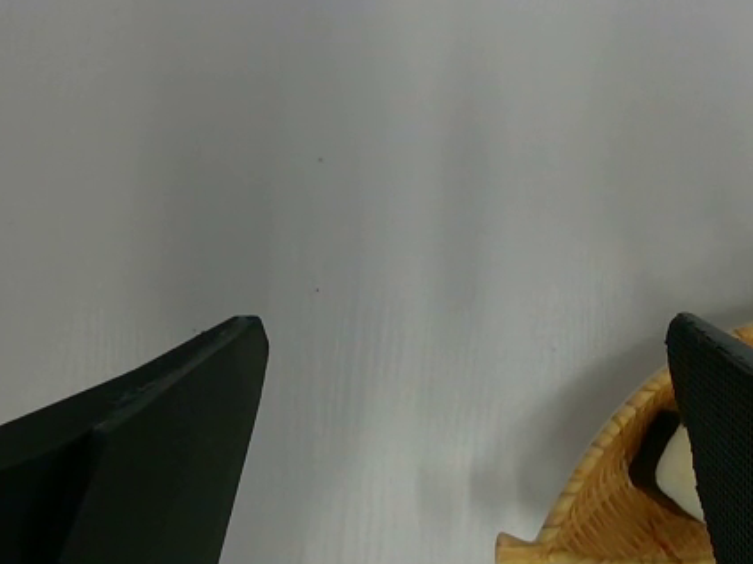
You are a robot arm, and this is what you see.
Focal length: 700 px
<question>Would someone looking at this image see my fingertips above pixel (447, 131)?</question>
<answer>no</answer>
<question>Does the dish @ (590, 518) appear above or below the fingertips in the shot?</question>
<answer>below</answer>
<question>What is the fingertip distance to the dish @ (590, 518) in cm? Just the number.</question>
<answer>20.1</answer>
